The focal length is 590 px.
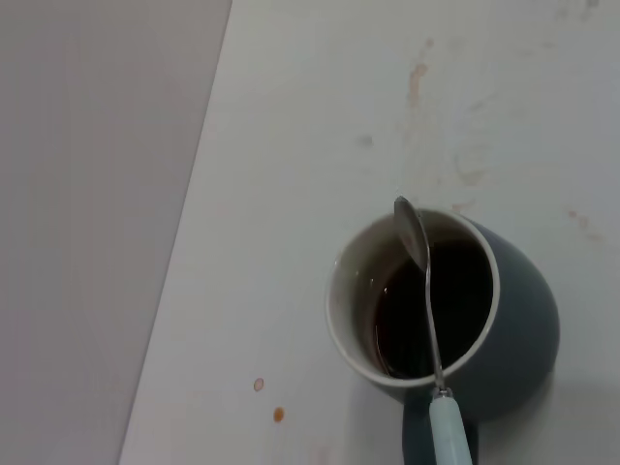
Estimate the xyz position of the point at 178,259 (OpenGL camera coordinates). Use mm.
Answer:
(-100, -19, -472)

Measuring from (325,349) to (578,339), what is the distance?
0.470 feet

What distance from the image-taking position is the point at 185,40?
0.504m

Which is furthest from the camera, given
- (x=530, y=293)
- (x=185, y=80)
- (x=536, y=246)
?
(x=185, y=80)

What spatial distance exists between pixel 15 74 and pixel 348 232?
23.3cm

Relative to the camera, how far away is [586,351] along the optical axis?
0.283m

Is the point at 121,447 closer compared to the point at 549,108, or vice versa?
the point at 549,108

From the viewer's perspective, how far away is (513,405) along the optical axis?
0.275 metres

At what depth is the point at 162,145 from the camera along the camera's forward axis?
475 mm

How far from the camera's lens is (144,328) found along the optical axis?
453mm

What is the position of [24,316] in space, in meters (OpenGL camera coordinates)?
(-0.174, -0.051, -0.373)

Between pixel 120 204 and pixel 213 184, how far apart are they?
3.05 inches

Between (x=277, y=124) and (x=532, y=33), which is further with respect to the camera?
(x=277, y=124)

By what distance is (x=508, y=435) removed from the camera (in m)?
0.289

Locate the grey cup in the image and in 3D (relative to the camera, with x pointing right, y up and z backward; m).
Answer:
(519, 319), at (0.089, -0.035, -0.244)

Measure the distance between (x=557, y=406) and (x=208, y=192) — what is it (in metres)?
0.303

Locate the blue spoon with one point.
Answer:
[426, 300]

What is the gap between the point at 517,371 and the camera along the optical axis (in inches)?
10.05

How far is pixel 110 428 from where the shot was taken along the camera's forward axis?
1.394ft
